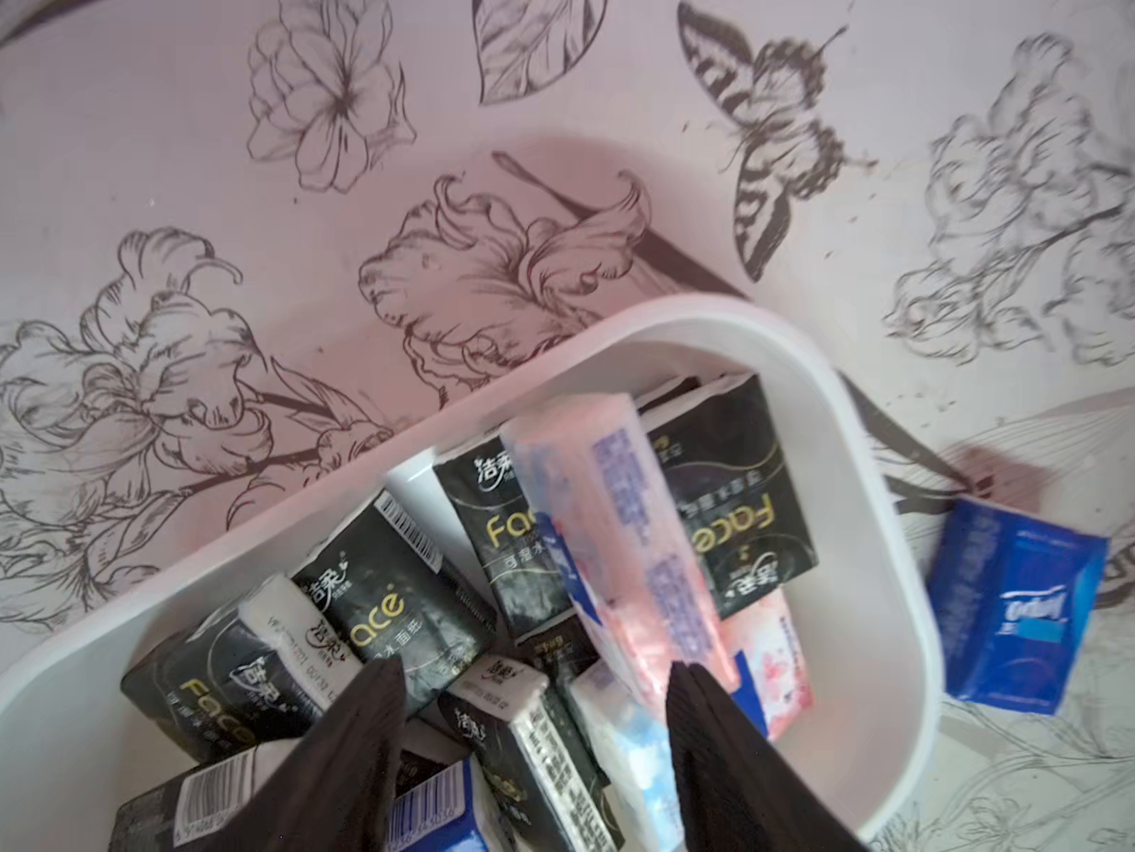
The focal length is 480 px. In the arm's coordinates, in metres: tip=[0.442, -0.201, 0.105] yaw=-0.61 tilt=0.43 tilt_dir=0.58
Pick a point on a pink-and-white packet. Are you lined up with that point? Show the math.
Pink-and-white packet: at (631, 546)
Spot straight below the gripper: (507, 568)
Offset right in the picture ≈ 0.026 m
Offset up in the picture ≈ 0.019 m
Picture right, in the arm's axes = (cos(yaw), sin(yaw)) = (cos(-0.61), sin(-0.61)) = (0.820, -0.573)
Picture up, in the arm's axes = (-sin(yaw), cos(yaw)) = (0.573, 0.820)
Move = offset right · picture right + offset up · picture up = 0.026 · (0.820, -0.573) + 0.019 · (0.573, 0.820) = (0.032, 0.001) m
Goal = tip + move = (0.442, -0.201) + (0.032, 0.001) = (0.474, -0.200) m
Distance to move = √(0.032² + 0.001²) = 0.032 m
Lined up (within 0.02 m)? 0.032 ≥ 0.02, so no
